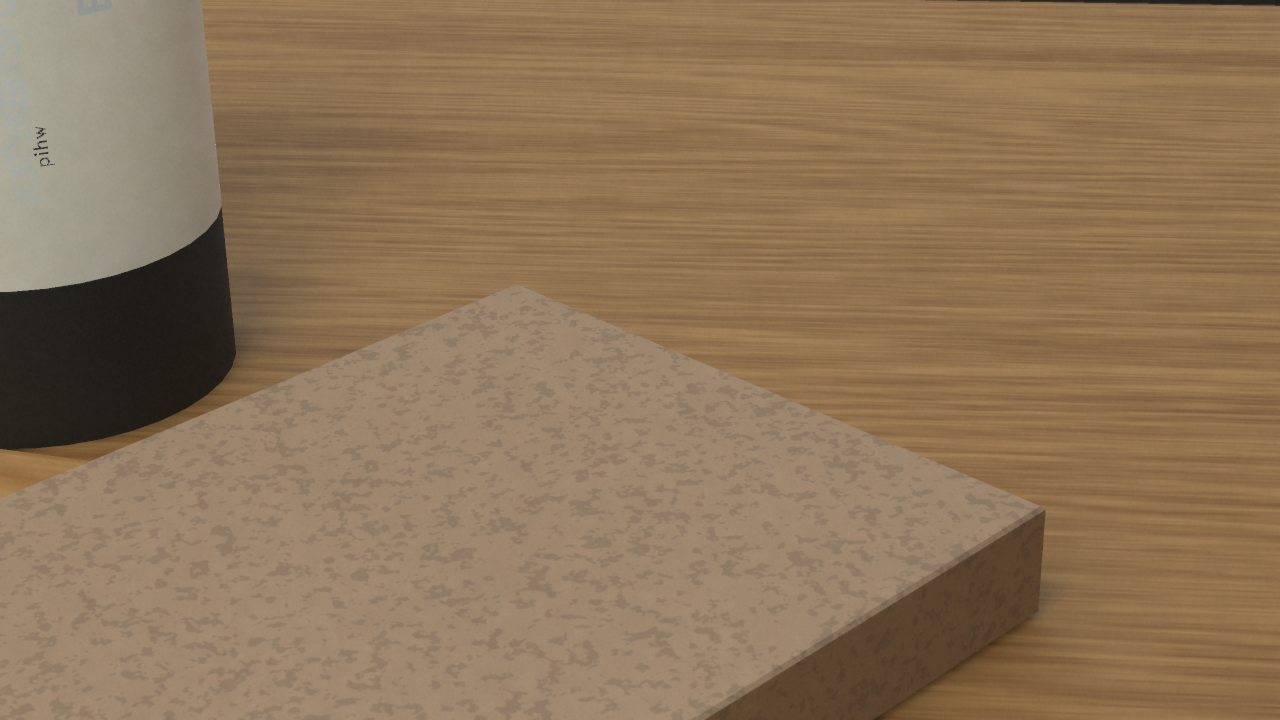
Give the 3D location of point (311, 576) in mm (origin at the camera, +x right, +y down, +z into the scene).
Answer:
(-62, 41, 444)

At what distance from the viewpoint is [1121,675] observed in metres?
0.46

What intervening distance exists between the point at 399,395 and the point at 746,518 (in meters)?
0.09

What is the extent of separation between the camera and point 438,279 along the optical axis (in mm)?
625

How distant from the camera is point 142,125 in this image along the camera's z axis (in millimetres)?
525

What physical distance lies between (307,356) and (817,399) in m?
0.13

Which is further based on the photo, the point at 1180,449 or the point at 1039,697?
the point at 1180,449

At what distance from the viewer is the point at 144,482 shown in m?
0.48

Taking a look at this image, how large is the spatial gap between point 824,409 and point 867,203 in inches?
4.99

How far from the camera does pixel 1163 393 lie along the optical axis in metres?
0.56

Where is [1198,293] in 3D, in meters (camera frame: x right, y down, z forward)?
(0.145, -0.017, 0.611)

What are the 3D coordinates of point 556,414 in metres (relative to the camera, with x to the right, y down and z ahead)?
(-0.018, 0.012, 0.501)

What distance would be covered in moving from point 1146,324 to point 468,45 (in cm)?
29.0

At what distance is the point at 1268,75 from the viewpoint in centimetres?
75.9

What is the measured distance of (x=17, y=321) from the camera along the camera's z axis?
20.81 inches

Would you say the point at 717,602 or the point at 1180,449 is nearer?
the point at 717,602

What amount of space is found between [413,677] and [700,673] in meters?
0.05

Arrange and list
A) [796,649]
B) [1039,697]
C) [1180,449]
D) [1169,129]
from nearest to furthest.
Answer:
[796,649]
[1039,697]
[1180,449]
[1169,129]

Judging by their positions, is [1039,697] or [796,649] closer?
[796,649]

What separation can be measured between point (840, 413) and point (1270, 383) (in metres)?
0.10

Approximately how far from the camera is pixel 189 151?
1.776 feet

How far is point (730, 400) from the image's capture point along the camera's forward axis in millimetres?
505

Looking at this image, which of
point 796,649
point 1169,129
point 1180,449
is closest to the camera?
point 796,649
